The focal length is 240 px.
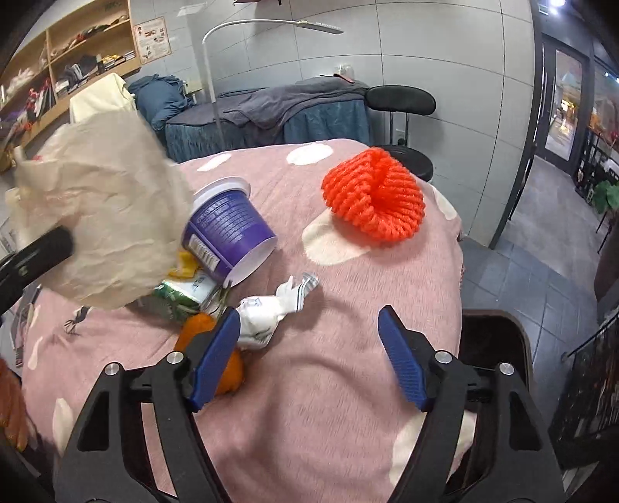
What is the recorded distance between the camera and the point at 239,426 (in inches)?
4.41

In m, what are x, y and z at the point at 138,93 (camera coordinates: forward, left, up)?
(1.486, 1.700, 1.544)

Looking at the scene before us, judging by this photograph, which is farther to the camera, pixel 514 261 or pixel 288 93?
pixel 514 261

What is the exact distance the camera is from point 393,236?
0.530 ft

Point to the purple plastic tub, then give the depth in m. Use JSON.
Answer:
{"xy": [229, 228], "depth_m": 0.171}

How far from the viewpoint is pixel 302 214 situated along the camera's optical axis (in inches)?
8.85

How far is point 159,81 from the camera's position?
1617mm

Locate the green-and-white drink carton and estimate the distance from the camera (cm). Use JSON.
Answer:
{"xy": [186, 295], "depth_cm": 17.3}

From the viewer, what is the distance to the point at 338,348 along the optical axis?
0.434 ft

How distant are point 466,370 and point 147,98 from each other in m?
2.64

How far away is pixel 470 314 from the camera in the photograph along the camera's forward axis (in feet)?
0.98

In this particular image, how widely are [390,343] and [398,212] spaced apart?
0.339 feet

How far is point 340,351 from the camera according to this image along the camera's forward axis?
0.13m

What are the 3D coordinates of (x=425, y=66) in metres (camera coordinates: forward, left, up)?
(0.718, -0.504, 0.805)

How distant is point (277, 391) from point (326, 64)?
1.48 m

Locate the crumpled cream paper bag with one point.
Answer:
(104, 216)

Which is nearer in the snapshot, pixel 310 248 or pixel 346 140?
pixel 310 248

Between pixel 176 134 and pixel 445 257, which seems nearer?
pixel 445 257

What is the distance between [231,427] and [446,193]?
1.28m

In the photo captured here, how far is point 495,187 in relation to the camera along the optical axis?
82.6 centimetres
